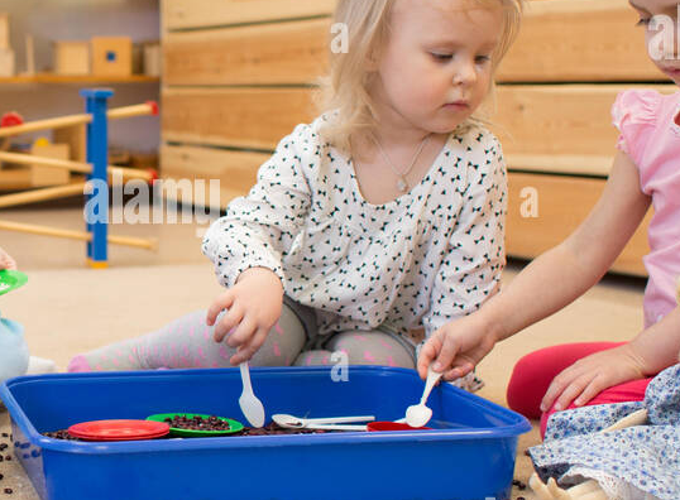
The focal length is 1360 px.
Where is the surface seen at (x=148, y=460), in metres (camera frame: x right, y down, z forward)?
(-0.16, 0.17, 1.10)

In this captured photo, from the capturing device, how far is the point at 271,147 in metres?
3.81

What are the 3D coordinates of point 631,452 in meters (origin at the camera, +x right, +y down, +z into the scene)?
(0.25, 0.17, 1.20)

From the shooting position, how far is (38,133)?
4.59 m

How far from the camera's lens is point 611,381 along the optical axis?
135 centimetres

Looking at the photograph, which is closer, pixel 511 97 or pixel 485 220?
pixel 485 220

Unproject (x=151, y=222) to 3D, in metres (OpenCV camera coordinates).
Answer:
(-0.54, -0.08, 3.88)

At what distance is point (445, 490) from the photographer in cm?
117

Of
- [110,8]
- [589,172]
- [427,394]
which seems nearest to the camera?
[427,394]

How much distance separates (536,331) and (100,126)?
1269 millimetres

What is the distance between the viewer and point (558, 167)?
2.74 metres

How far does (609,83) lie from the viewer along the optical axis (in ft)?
8.62

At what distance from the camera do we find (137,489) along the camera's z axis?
3.62ft

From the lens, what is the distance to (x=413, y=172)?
1.50 meters

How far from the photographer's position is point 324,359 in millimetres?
1499

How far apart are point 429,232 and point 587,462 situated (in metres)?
0.37

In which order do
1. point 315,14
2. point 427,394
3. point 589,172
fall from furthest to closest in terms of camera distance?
point 315,14 > point 589,172 > point 427,394

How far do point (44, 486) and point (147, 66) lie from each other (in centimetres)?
357

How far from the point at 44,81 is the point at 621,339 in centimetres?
273

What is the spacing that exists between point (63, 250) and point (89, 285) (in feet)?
2.40

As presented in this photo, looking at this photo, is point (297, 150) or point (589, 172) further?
point (589, 172)

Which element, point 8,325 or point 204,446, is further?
point 8,325

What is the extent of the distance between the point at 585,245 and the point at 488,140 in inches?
6.0
